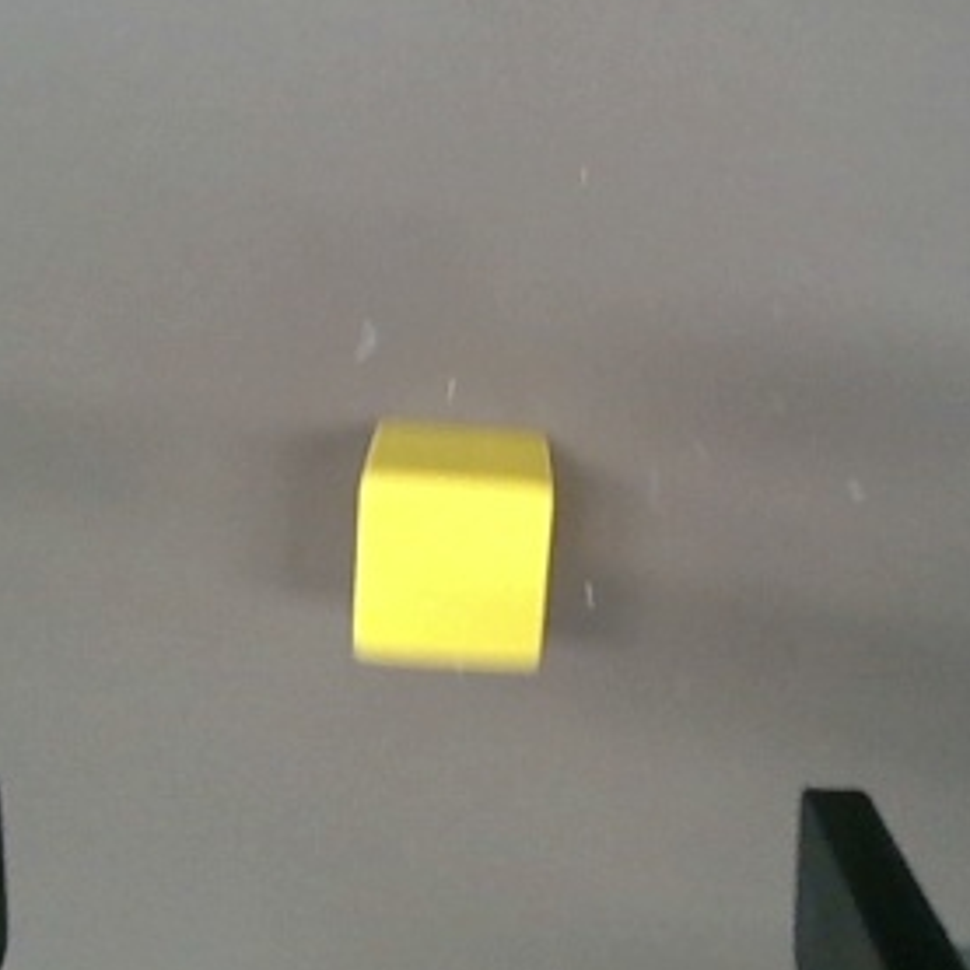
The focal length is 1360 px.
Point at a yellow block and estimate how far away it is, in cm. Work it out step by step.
Position in the image: (453, 544)
Endpoints: (446, 666), (460, 425)
Size in the image = sqrt((460 - 446)^2 + (666 - 425)^2) = 241 px
Physical size ≈ 6.8 cm
Depth = focal length * physical size / size in the image = 1360 * 6.8 / 241 = 38.4 cm
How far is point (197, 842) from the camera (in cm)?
42.4
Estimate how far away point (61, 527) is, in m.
0.402
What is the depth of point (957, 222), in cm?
37.6
